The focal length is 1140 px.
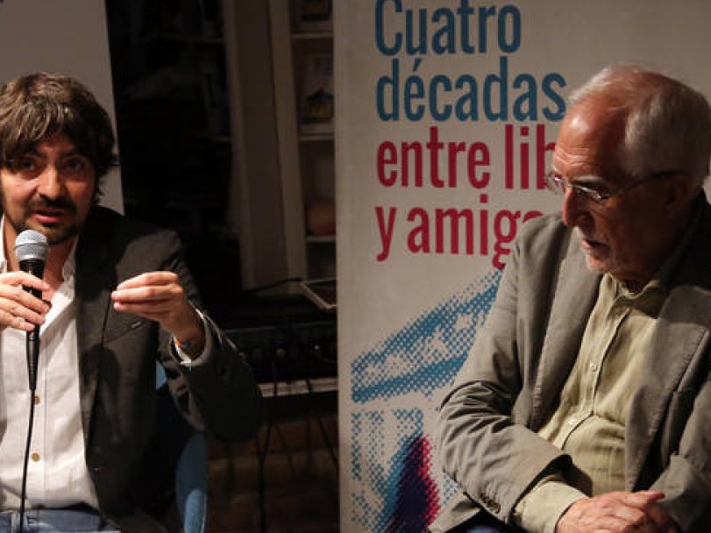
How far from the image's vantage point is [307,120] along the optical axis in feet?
11.9

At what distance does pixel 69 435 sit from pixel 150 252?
397 millimetres

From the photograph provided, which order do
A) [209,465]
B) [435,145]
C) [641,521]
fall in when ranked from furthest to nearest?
1. [209,465]
2. [435,145]
3. [641,521]

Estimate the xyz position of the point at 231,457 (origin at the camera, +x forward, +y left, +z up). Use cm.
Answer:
(349, 38, -59)

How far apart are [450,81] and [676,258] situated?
0.94 metres

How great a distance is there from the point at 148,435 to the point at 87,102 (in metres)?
0.67

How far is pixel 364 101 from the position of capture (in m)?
2.77

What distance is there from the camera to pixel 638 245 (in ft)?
6.49

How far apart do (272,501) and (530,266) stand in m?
1.69

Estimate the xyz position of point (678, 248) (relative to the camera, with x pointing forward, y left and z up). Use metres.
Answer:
(1.98, -0.55, 0.03)

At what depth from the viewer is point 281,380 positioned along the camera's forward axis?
3344 millimetres

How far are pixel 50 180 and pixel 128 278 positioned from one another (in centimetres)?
26

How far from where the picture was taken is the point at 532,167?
108 inches

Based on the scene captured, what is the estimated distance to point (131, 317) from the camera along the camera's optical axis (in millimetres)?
2233

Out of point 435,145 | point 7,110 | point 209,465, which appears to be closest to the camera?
point 7,110

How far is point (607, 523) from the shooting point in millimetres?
1842

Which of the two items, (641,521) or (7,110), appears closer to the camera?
(641,521)

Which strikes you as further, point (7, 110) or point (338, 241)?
point (338, 241)

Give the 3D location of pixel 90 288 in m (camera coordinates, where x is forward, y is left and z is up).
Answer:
(2.23, 0.52, -0.04)

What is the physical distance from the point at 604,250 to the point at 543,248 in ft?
0.62

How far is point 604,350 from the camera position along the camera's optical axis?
204 cm

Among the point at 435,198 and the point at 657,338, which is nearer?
the point at 657,338

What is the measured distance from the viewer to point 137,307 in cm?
201
